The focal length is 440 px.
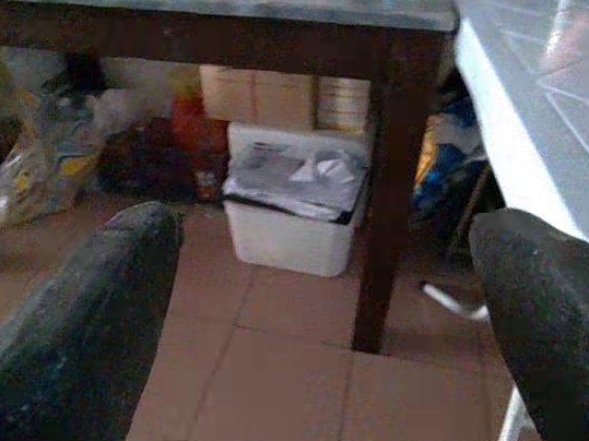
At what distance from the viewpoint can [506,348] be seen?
0.284ft

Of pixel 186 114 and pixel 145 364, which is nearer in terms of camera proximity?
pixel 145 364

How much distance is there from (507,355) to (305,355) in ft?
2.977

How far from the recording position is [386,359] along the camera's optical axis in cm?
94.4

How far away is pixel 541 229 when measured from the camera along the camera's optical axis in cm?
8.1

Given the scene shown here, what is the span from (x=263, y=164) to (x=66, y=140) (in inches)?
24.01

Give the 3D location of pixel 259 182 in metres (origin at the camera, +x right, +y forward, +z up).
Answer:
(-0.079, 1.006, 0.086)

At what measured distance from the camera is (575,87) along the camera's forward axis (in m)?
0.328

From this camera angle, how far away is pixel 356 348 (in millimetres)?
957

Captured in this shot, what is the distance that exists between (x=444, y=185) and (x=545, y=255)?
0.920 metres

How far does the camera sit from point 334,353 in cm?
95.6

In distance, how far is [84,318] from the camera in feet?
0.207

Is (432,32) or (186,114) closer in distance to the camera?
(432,32)

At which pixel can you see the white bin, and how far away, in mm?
(293, 207), 974 mm

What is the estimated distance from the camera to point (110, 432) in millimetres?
69

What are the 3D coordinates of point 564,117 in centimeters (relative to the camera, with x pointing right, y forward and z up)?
(17.9, 28.7, 6.9)

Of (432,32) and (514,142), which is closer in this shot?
(514,142)

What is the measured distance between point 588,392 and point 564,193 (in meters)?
0.185
